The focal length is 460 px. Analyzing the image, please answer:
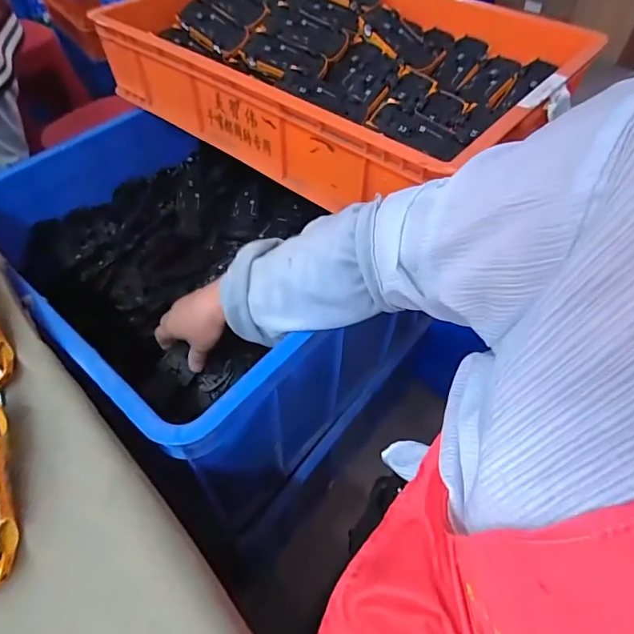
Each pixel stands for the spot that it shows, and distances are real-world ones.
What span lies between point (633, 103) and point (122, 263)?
2.077 ft

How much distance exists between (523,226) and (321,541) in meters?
0.847

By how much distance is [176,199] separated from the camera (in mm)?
713

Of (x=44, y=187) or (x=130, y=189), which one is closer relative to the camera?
(x=44, y=187)

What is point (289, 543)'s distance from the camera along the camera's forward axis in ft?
3.007

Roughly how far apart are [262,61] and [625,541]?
63.3 cm

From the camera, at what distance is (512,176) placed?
240 mm

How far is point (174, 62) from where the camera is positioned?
55.4 cm

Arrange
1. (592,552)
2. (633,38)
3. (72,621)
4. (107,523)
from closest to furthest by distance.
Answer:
(592,552) < (72,621) < (107,523) < (633,38)

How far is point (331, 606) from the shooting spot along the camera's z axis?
385 mm

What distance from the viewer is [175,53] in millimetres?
535

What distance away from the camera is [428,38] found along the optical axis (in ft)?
2.090

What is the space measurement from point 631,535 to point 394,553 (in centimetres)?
23.7

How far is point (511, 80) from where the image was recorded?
0.577m

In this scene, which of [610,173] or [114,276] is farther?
[114,276]

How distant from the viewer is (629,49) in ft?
5.960

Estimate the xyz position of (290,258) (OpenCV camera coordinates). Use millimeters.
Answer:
(-26, -57, 438)

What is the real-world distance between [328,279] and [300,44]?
39.7 cm

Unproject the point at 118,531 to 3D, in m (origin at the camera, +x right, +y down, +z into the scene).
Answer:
(-0.132, 0.139, 0.315)

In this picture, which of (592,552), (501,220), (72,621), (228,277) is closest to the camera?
(592,552)

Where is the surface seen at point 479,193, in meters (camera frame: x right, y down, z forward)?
(0.095, -0.073, 0.267)

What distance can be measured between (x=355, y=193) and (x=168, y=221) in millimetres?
356

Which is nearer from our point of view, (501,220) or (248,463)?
(501,220)
